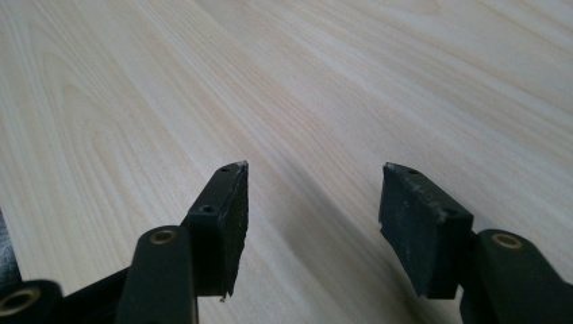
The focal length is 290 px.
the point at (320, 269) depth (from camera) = 116 mm
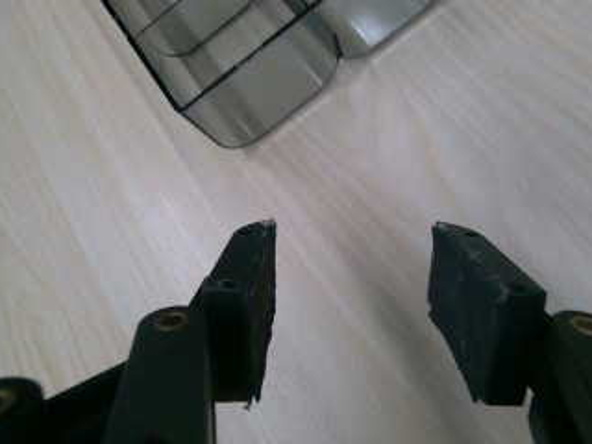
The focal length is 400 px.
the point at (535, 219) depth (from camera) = 142 mm
